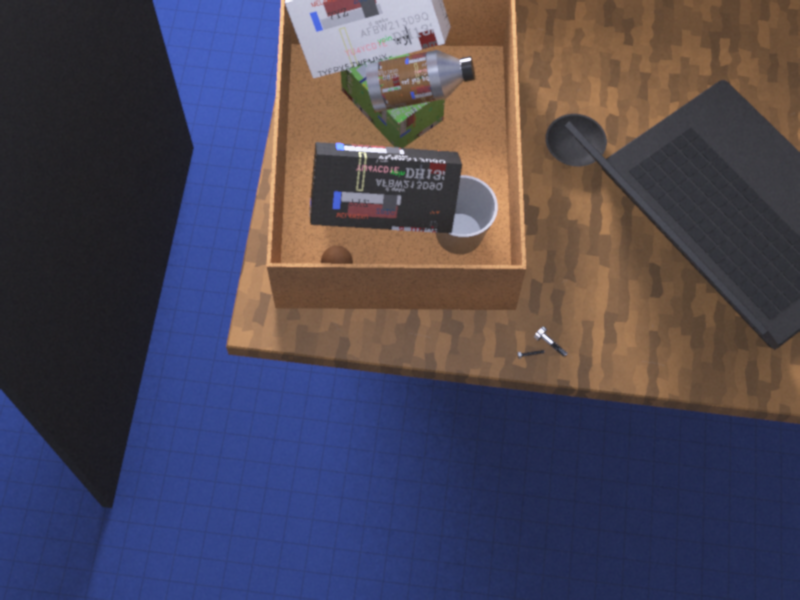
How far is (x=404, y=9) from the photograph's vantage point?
4.789ft

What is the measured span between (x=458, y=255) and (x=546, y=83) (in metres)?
0.291

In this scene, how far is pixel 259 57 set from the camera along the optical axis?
9.076 feet

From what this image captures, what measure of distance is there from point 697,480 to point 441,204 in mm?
1190

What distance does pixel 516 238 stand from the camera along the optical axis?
4.791ft

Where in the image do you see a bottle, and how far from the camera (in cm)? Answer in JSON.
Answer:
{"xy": [416, 79], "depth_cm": 147.1}

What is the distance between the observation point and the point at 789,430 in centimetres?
241.4

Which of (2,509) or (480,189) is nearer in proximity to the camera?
(480,189)

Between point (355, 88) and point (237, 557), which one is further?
point (237, 557)

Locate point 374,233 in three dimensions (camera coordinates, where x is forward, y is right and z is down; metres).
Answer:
(1.540, -0.033, -0.085)

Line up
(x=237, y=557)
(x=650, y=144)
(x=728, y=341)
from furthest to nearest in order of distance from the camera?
1. (x=237, y=557)
2. (x=650, y=144)
3. (x=728, y=341)

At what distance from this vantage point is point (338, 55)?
1504mm

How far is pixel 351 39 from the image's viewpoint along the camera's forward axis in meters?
1.491

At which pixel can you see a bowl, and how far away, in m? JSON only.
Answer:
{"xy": [567, 143], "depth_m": 1.596}

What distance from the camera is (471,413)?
2.422 metres

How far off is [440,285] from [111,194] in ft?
2.831

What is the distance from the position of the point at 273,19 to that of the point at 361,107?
1295 millimetres

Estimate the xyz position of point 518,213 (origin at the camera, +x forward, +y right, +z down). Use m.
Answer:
(1.440, 0.142, -0.103)

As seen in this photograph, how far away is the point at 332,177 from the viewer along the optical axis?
138.6 cm
